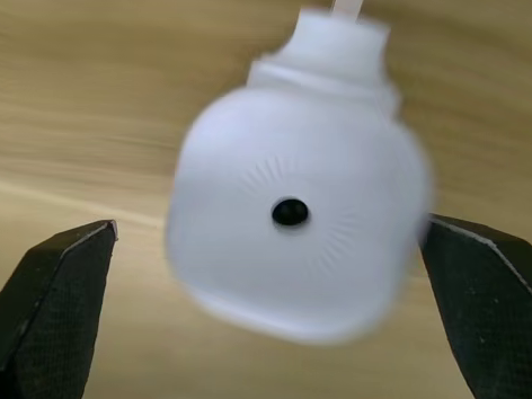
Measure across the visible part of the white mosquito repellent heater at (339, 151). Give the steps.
Actual size ≈ 5.1 cm
Endpoints: (214, 101), (431, 188)
Size in the image = sqrt((431 - 214)^2 + (188 - 101)^2) = 234 px
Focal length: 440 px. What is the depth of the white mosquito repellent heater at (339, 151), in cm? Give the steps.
Depth = focal length * actual size / size in the image = 440 * 5.1 / 234 = 9.6 cm
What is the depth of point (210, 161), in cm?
8.6
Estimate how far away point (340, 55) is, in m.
0.10
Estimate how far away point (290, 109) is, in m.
0.10
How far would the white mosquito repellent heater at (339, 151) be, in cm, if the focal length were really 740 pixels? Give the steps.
Depth = focal length * actual size / size in the image = 740 * 5.1 / 234 = 16.1 cm
